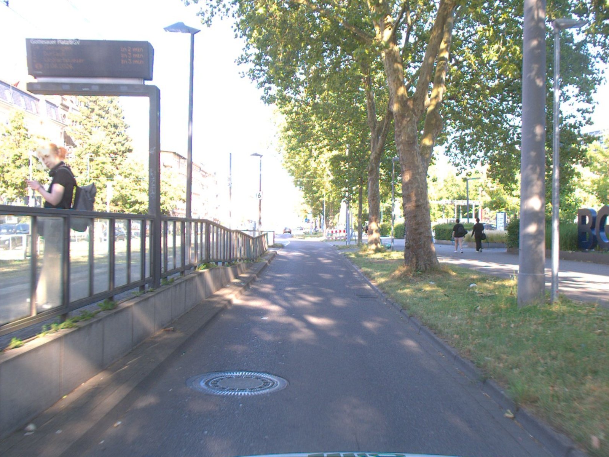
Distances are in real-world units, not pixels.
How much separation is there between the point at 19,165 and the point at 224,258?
39743 millimetres

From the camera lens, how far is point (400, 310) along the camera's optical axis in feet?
39.0

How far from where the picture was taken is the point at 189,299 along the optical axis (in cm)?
1008

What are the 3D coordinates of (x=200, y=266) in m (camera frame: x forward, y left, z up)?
(12.09, 2.02, -0.70)

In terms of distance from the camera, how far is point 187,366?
6815mm

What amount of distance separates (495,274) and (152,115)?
11481mm

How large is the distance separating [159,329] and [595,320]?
596cm

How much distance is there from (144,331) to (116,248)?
1.13 meters

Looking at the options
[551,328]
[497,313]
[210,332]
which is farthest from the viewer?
[497,313]

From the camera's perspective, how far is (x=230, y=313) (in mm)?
11085

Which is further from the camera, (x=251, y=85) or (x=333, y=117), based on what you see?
(x=333, y=117)

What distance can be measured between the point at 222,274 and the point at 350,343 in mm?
5856

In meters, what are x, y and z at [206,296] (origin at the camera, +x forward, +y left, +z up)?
(11.62, 1.85, -1.21)

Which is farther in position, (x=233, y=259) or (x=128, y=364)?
(x=233, y=259)

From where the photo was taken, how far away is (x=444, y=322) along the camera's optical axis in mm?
9295

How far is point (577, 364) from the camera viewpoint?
19.8 feet

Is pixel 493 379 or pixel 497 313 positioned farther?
pixel 497 313

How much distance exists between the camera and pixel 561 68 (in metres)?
10.4

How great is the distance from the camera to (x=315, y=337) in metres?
8.96

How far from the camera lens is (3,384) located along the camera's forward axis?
12.9 feet

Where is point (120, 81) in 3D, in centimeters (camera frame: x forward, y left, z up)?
(846, 251, 191)

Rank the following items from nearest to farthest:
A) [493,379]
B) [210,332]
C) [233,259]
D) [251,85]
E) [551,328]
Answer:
1. [493,379]
2. [551,328]
3. [210,332]
4. [233,259]
5. [251,85]

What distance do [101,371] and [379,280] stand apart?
1199cm
